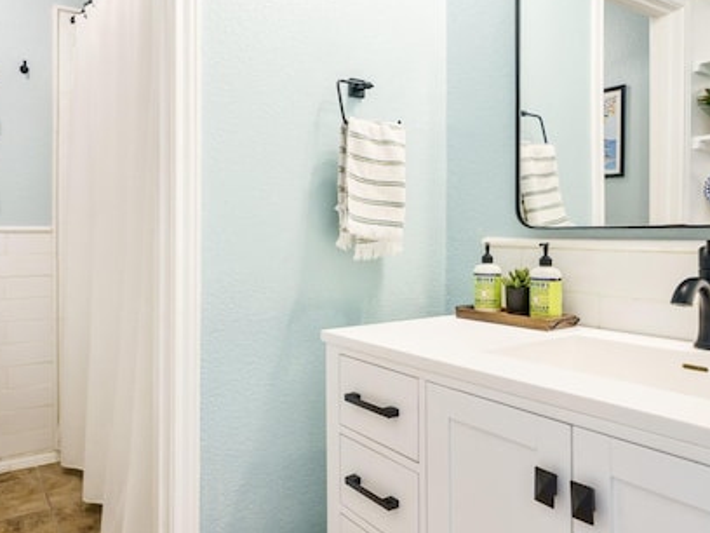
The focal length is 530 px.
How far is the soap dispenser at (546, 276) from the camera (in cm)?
130.0
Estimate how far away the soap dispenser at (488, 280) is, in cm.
144.5
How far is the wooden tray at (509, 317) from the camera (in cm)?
130.8
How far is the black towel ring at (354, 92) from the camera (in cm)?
154.9
